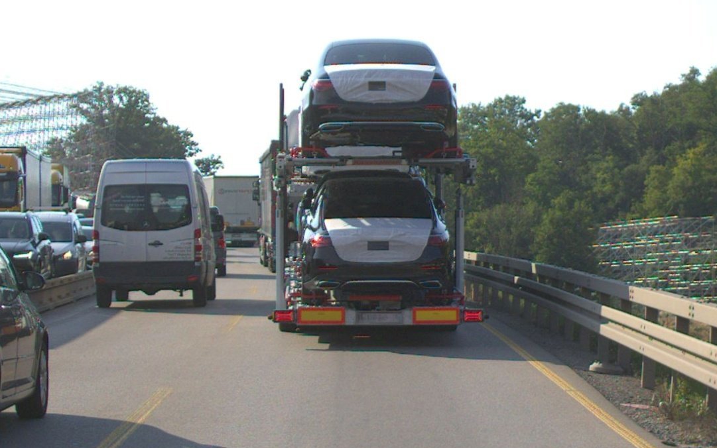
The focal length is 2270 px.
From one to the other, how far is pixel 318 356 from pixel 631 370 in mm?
3639

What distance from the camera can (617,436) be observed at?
54.1ft

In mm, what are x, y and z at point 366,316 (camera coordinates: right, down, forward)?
(95, 1086, 26911)

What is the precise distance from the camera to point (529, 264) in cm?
4032

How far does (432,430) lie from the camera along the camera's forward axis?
1700 cm

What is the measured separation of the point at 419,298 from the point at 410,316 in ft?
5.71

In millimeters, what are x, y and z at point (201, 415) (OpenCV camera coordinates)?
(-1239, 1508, 17987)

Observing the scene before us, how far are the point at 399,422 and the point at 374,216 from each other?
9.67 metres

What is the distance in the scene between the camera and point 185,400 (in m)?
19.4

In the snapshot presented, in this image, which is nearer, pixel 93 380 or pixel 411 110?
pixel 93 380

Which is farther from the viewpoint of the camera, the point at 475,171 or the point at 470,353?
the point at 475,171

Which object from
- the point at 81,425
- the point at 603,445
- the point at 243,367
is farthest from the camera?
the point at 243,367

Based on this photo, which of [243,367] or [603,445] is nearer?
[603,445]

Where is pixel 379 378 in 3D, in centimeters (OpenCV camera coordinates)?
(21, 151, 2231)

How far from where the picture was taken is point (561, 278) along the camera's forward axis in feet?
113

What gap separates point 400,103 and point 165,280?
13334 millimetres

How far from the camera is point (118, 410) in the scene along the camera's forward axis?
61.3 feet

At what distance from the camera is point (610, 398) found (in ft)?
65.7

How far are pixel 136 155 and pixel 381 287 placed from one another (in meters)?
13.3

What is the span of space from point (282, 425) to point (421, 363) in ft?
23.0

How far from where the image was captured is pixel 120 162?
39510mm

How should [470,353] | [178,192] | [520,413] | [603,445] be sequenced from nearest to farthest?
[603,445] → [520,413] → [470,353] → [178,192]

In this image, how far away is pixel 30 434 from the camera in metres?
16.5
